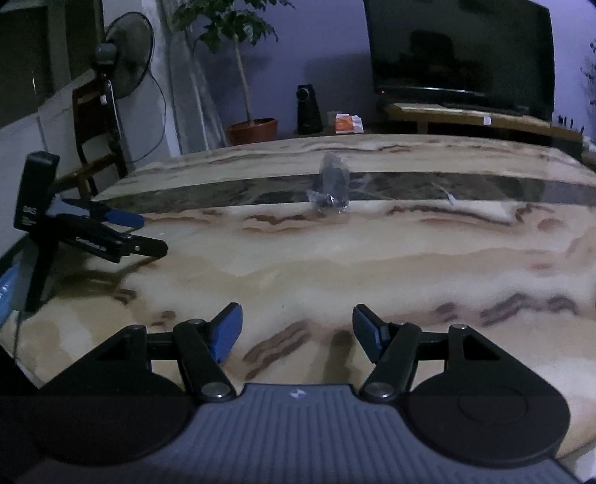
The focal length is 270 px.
Looking at this photo, what's the depth of the spot at (472,452)? ~0.03 meters
3 meters: is the spot at (212,133) farther than that from the camera? Reply YES or NO. NO
How far is the spot at (270,102) from me, looking through this camera? ~1.48 meters
